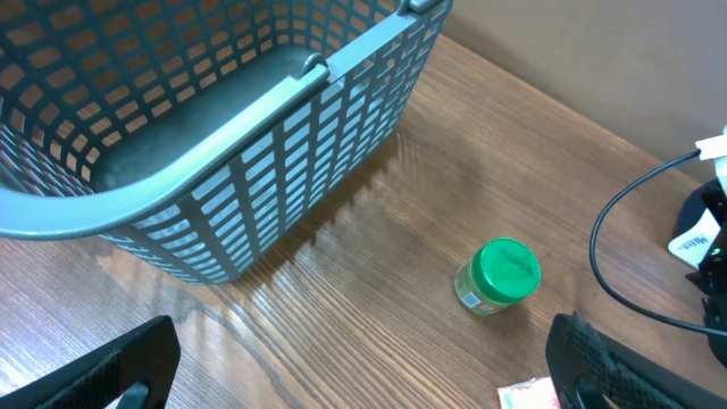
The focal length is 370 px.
In the approach direction, what's the distance between the fingertips and the jar?

The jar: 0.233 metres.

Tell me the sideways offset of the jar relative to the end effector.

0.136 metres to the right, approximately.

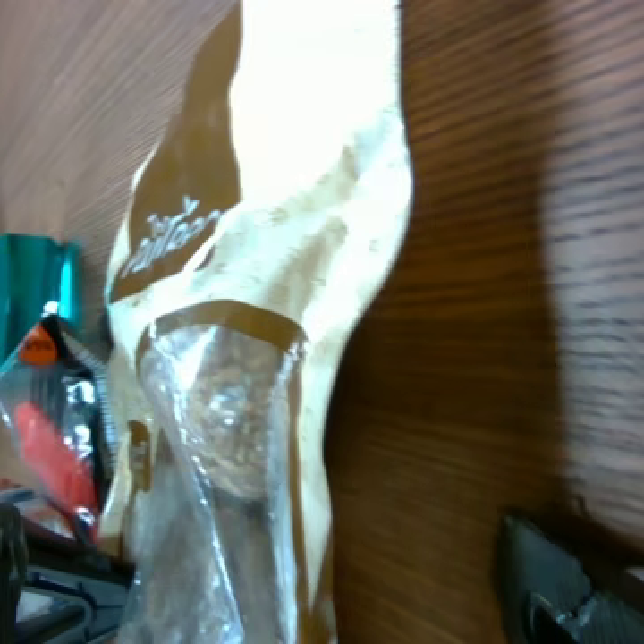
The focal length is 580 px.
In the approach direction, what's the distance between the fingertips and the bag at [262, 235]?

The bag at [262, 235]: 0.041 metres.

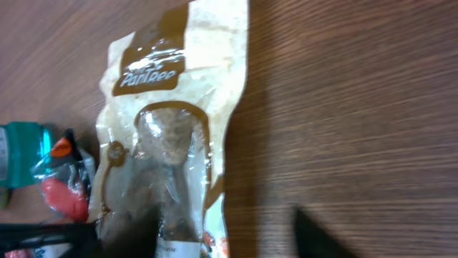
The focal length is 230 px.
In the approach direction, what's the distance between the fingertips and the bag at [172, 82]?

The bag at [172, 82]: 0.082 metres.

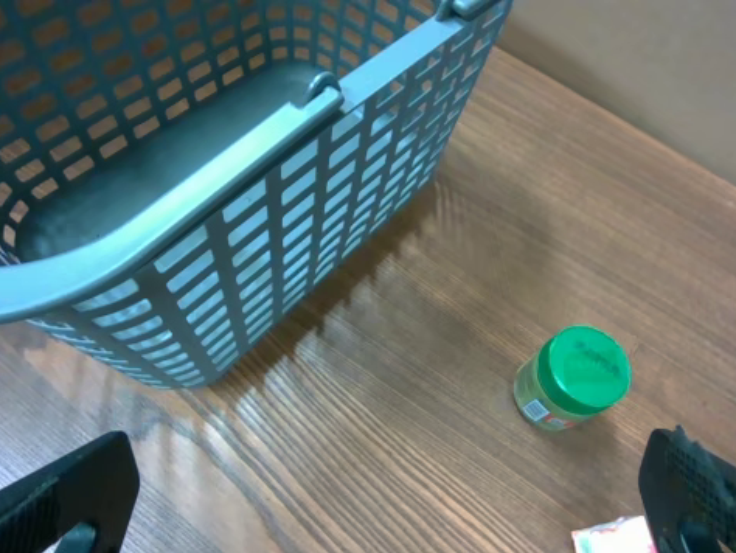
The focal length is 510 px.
In the approach direction, what's the distance between the fingertips and the jar?

The jar: 0.233 metres.

